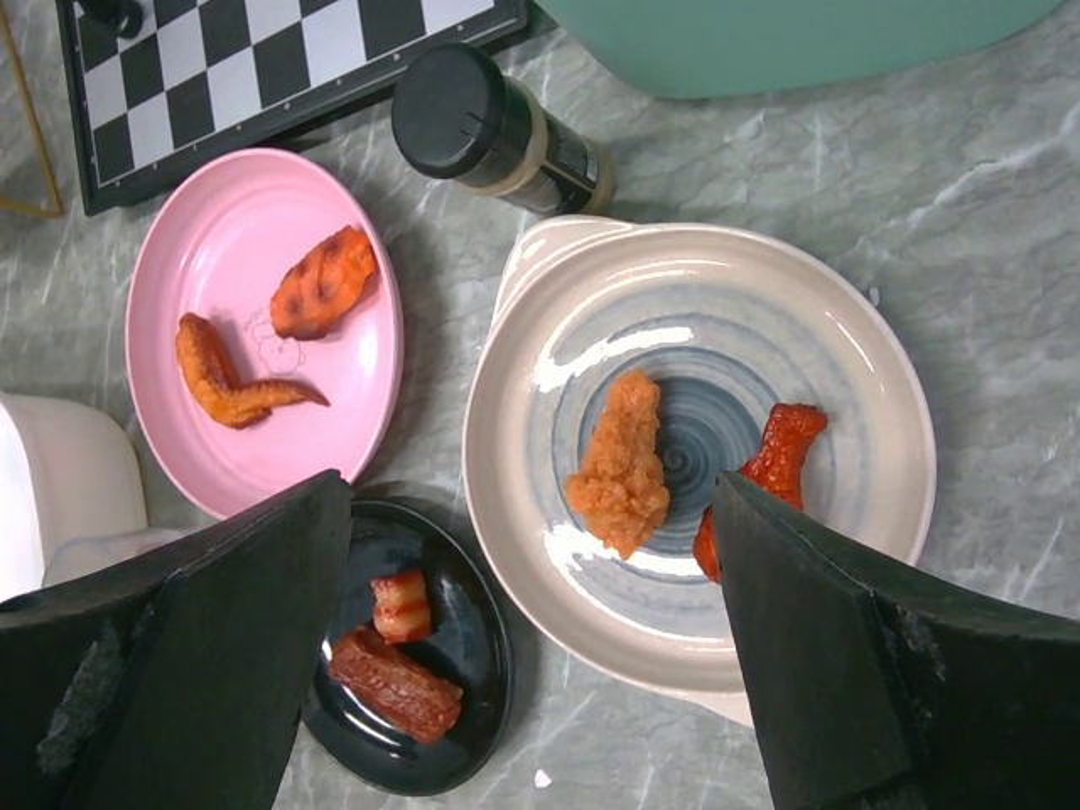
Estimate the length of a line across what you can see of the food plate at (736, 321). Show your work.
True span ≈ 18.5 cm
Edge pixels: (469, 397), (926, 529)
Span in the image = √((926 - 469)² + (529 - 397)²) = 476 px
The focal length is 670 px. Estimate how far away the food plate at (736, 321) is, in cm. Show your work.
Depth = focal length × true span / span in the image = 670 × 18.5 / 476 = 26.0 cm
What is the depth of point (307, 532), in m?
0.124
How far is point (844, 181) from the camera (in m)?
0.251
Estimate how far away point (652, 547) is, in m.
0.280
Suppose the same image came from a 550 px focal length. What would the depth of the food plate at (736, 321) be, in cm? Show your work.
Depth = focal length × true span / span in the image = 550 × 18.5 / 476 = 21.4 cm
